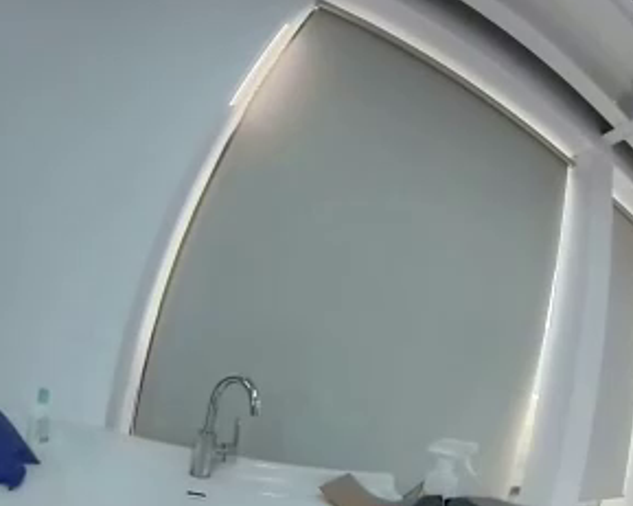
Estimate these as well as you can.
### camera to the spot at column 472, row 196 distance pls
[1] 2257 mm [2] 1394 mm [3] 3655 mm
2

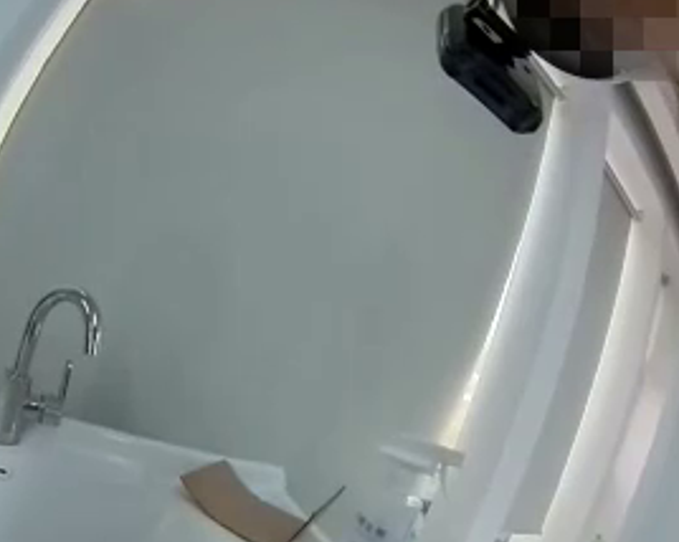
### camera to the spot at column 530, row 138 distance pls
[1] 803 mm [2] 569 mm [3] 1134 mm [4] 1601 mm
4

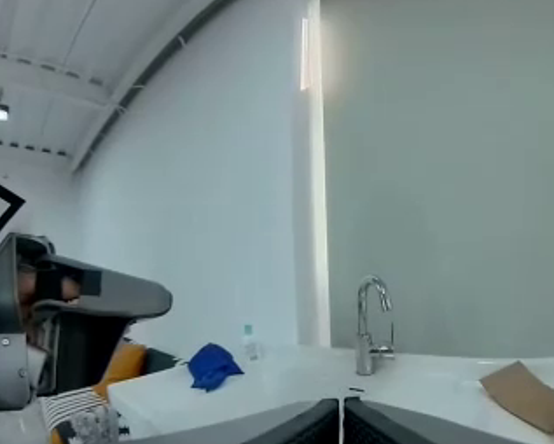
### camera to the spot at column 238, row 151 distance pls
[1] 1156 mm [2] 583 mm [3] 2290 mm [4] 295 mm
1

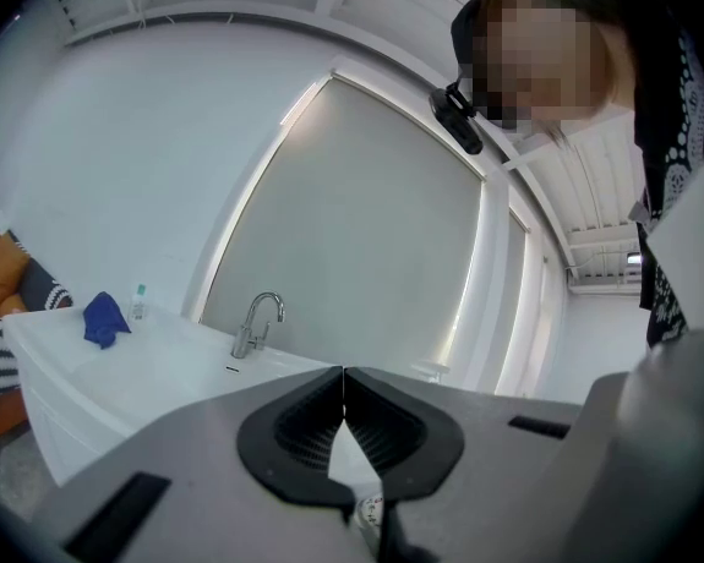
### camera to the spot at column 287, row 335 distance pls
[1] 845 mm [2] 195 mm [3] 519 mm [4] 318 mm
1

